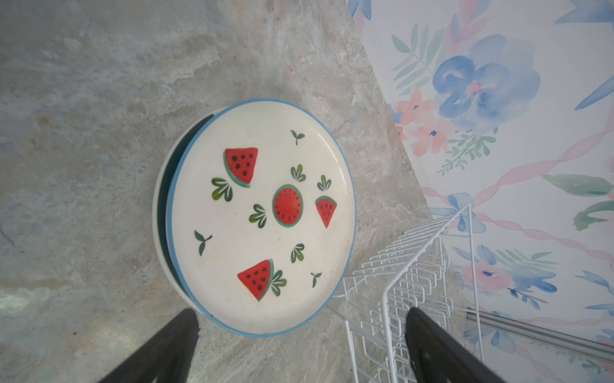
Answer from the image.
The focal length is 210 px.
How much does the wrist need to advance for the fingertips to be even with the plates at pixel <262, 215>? 11.5 centimetres from the fingertips.
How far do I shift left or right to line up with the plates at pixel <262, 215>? About 3.5 centimetres to the left.
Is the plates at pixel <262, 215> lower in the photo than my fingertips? No.
